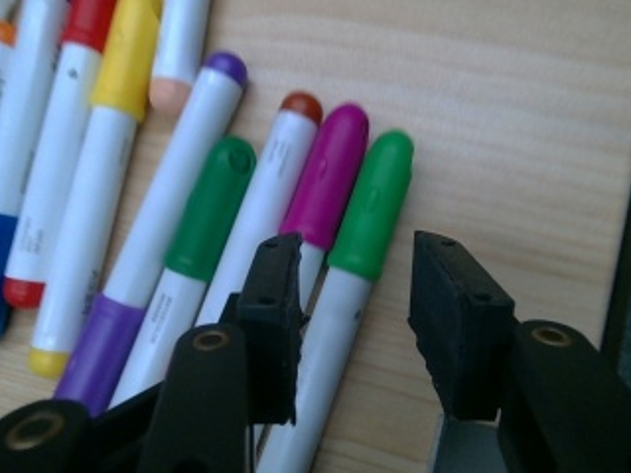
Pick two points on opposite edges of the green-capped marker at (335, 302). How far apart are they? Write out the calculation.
Physical span ≈ 1.4 cm
Edge pixels: (318, 297), (362, 312)
Span in pixels = √((362 - 318)² + (312 - 297)²) = 46 px
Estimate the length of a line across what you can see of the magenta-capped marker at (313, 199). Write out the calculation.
Physical span ≈ 1.6 cm
Edge pixels: (295, 193), (343, 211)
Span in pixels = √((343 - 295)² + (211 - 193)²) = 51 px
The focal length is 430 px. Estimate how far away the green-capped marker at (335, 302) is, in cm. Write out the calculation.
Distance = focal length · physical span / span in pixels = 430 · 1.4 / 46 = 13.1 cm
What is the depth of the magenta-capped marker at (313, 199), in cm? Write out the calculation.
Distance = focal length · physical span / span in pixels = 430 · 1.6 / 51 = 13.5 cm
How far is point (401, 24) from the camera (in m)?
0.15
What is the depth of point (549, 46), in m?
0.15
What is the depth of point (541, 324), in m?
0.07
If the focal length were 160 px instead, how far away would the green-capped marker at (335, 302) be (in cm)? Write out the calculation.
Distance = focal length · physical span / span in pixels = 160 · 1.4 / 46 = 4.9 cm
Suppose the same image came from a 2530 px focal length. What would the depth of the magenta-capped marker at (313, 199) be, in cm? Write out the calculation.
Distance = focal length · physical span / span in pixels = 2530 · 1.6 / 51 = 79.4 cm
